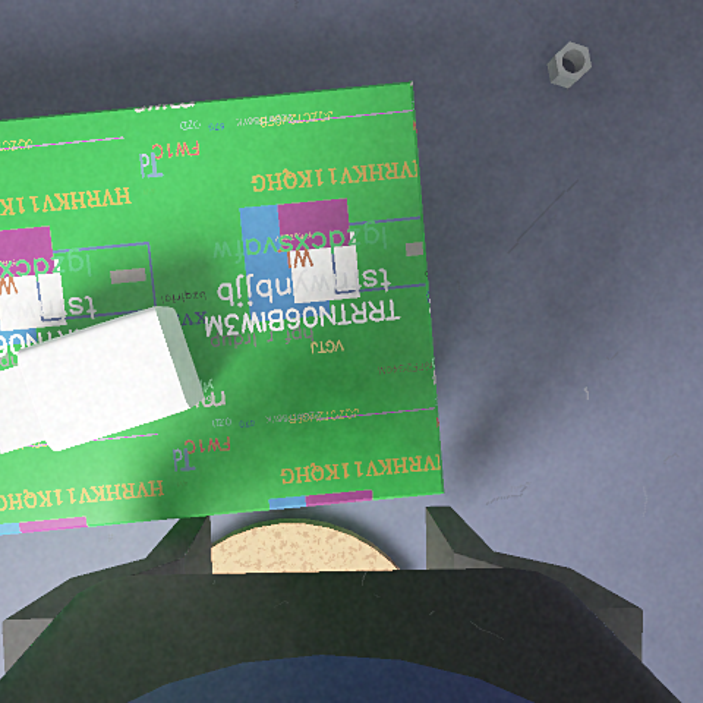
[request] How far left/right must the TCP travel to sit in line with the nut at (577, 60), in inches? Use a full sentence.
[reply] Taken left-right from the claw, the nut at (577, 60) is located 3.0 in right.
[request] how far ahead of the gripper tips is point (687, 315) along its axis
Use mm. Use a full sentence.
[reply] Projected onto the approach axis, the distance from the fingertips to point (687, 315) comes to 18 mm.
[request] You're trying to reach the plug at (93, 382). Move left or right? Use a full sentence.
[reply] Relative to my fingers, the plug at (93, 382) is on my left.
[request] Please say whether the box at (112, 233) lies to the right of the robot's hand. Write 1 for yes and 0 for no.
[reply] 0
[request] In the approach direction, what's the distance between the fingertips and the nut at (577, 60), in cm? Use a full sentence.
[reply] The nut at (577, 60) lies ahead of the gripper tips, along the gripper axis, by 1.4 cm.
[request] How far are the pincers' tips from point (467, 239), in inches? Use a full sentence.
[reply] Point (467, 239) sits 3.9 in from the gripper's fingertips.
